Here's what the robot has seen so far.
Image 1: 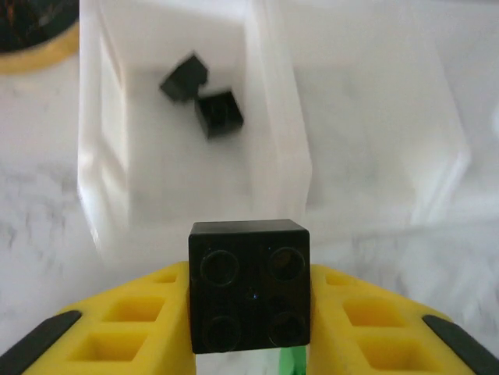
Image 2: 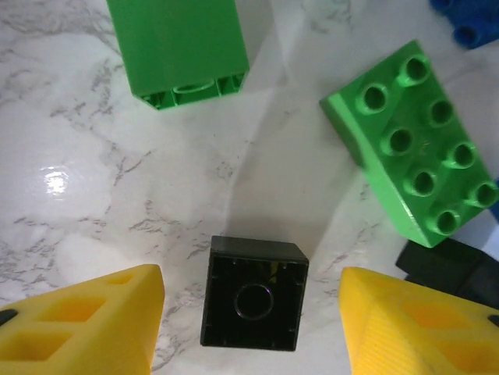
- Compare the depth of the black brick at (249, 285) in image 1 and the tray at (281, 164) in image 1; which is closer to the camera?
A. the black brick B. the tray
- A
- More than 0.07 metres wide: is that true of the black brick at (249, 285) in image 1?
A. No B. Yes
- A
